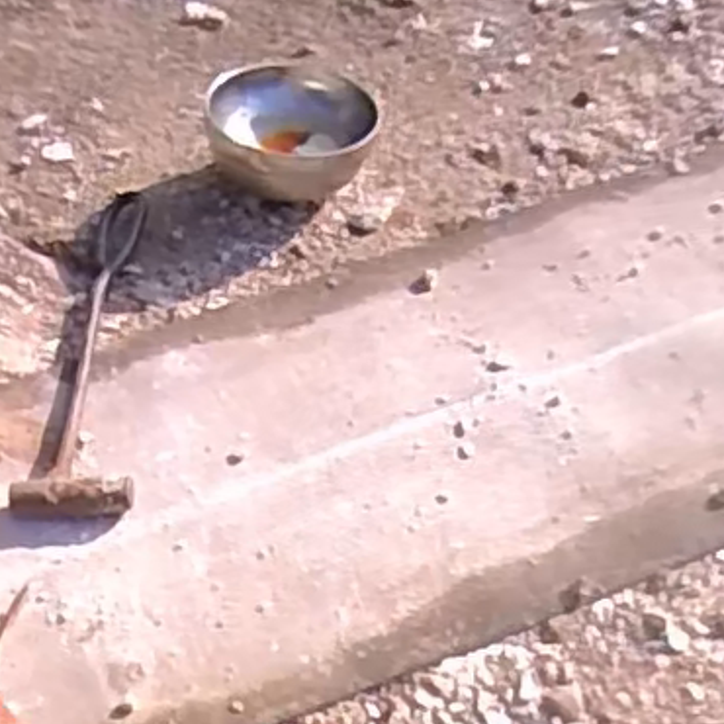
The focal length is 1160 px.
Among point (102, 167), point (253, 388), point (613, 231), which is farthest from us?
point (102, 167)

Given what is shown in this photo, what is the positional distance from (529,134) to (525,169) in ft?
0.132

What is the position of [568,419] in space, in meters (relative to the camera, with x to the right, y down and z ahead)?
(0.124, 0.037, 0.747)

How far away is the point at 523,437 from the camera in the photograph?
2.434 ft

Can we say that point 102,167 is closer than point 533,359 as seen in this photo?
No

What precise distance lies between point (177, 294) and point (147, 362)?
74mm

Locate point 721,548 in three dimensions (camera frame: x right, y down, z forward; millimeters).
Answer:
(197, 106, 686)

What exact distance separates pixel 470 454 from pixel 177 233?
0.299m

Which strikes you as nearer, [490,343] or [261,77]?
[490,343]

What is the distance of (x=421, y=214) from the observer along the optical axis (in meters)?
0.886

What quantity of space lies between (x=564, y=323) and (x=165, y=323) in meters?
0.272

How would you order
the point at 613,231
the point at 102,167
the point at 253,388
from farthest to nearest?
the point at 102,167, the point at 613,231, the point at 253,388

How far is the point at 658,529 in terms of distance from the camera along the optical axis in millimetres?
693

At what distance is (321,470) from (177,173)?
337 millimetres

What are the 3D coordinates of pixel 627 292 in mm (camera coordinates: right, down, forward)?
(174, -46, 824)

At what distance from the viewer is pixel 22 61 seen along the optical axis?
1056 millimetres

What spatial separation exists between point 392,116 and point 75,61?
31.1 centimetres

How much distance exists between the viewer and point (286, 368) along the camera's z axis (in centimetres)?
77.4

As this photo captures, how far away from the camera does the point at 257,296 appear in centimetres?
83.5

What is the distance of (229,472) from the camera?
2.371 ft

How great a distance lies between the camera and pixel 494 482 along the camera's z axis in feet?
2.355

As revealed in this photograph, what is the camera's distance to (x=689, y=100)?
955 millimetres

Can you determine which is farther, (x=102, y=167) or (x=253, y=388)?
(x=102, y=167)
